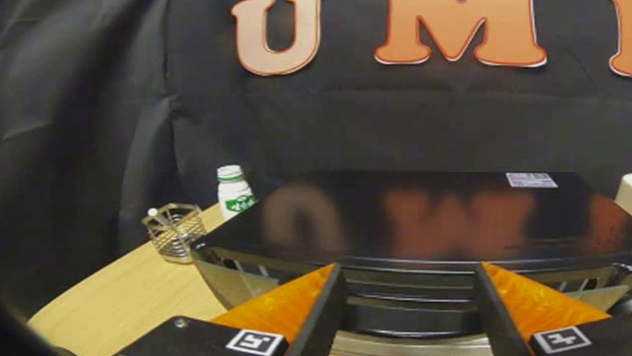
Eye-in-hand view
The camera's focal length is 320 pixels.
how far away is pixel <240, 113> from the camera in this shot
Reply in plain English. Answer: That's 778 millimetres.
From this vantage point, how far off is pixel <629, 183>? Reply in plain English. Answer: It's 258 millimetres away.
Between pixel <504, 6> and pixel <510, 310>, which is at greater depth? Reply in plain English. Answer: My answer is pixel <504, 6>.
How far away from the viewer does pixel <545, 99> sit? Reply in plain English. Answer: 447 millimetres from the camera.
